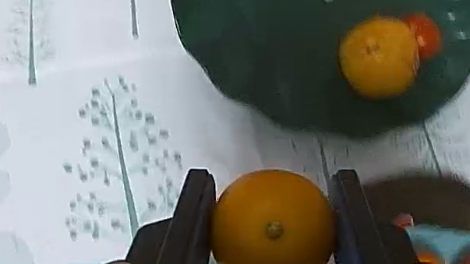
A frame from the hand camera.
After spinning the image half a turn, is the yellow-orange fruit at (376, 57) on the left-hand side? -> yes
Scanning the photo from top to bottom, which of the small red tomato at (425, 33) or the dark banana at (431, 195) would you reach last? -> the dark banana
